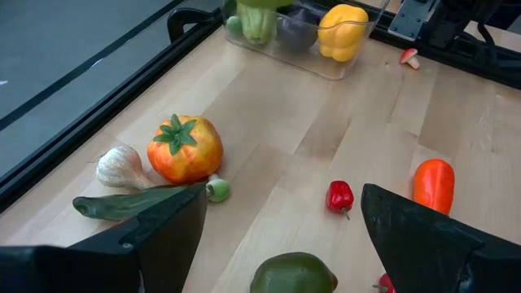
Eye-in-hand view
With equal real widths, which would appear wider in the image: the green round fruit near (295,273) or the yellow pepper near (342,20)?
The green round fruit

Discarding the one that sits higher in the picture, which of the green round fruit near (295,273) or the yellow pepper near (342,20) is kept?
The green round fruit

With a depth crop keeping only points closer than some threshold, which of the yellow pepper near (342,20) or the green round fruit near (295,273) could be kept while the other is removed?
The green round fruit

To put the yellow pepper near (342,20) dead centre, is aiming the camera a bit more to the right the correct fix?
Yes

